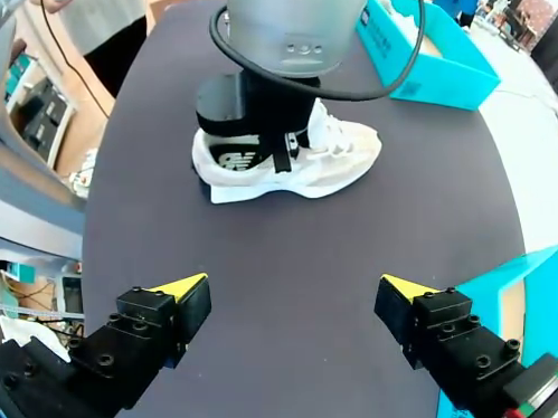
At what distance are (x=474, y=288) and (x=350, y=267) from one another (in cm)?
26.8

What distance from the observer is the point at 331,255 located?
1.124ft

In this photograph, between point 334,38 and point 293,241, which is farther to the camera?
point 293,241

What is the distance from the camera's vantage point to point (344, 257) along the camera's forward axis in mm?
342

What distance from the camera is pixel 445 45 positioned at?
1.505 ft

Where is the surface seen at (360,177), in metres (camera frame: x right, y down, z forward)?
(0.138, -0.053, 0.379)

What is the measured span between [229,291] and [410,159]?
1.287 feet

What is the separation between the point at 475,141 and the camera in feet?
1.348

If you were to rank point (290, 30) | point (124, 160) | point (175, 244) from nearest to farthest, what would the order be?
point (290, 30) → point (175, 244) → point (124, 160)

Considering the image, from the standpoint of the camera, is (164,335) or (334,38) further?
(334,38)

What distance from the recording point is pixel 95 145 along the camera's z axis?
127.7 centimetres

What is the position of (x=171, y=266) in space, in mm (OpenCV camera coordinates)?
(-168, 91, 335)

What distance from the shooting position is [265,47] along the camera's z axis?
0.126 meters

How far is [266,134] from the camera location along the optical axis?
0.230m

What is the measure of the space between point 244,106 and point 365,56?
472 millimetres

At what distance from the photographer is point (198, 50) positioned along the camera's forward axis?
1.563 feet

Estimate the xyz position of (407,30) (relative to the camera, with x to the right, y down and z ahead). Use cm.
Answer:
(35.2, -49.5, 44.2)

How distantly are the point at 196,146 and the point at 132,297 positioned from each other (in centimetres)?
23.5

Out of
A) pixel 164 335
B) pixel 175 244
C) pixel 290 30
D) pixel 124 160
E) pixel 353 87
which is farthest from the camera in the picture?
pixel 353 87

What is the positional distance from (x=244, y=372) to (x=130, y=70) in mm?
728

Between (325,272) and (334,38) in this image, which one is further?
(325,272)

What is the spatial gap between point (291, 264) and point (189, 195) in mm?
196

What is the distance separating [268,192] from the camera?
370 millimetres
